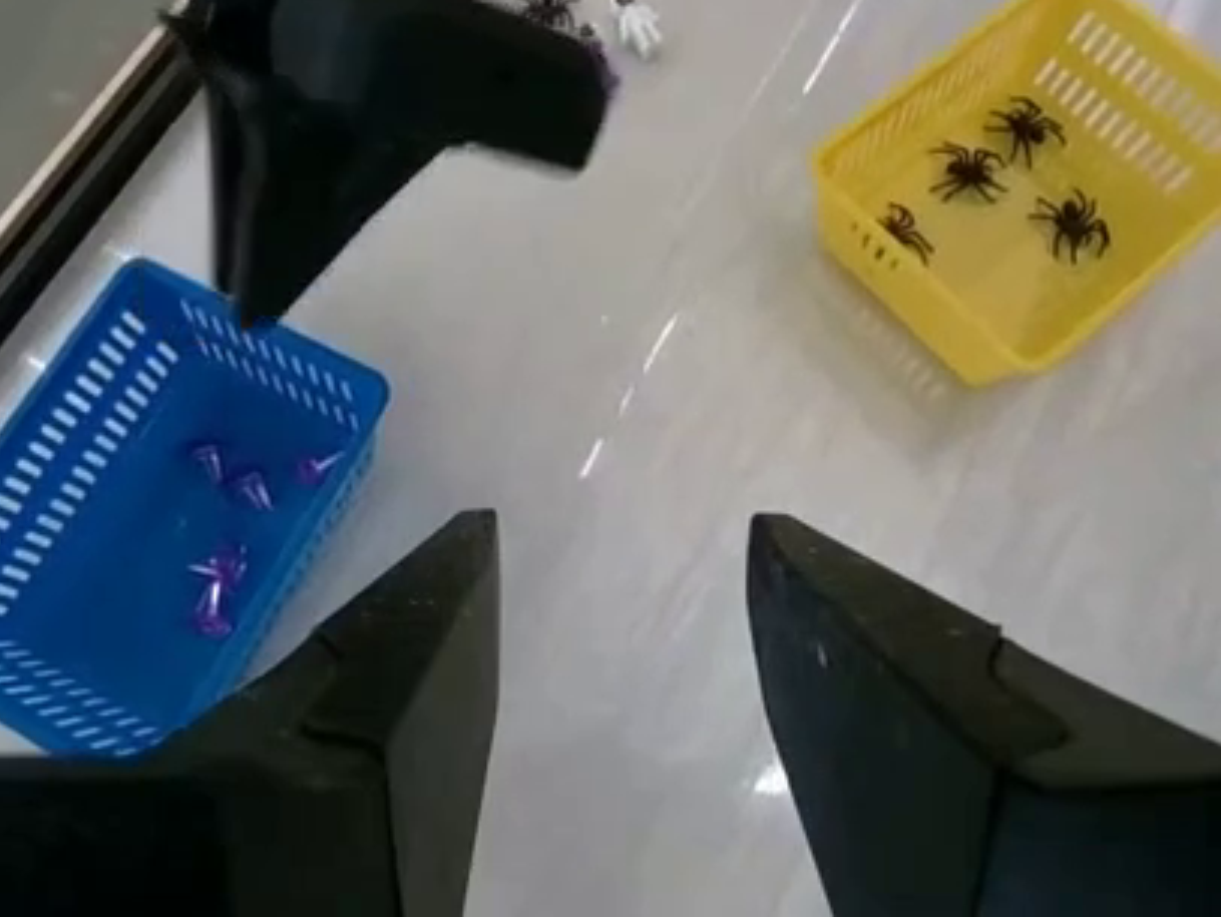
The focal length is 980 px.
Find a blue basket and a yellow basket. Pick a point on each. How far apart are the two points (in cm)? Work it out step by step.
Blue basket: at (37, 602), depth: about 36.0 cm
Yellow basket: at (1180, 139), depth: about 38.6 cm
Difference in the image plane: about 47.8 cm
Depth difference = 38.6 - 36.0 = 2.6 cm
Straight-line distance = sqrt(difference in the image plane^2 + depth difference^2) = sqrt(47.8^2 + 2.6^2) = 47.9 cm
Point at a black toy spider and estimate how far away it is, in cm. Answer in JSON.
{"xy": [1027, 124], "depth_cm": 41.7}
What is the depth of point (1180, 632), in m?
0.346
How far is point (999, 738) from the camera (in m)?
0.061
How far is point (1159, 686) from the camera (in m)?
0.340
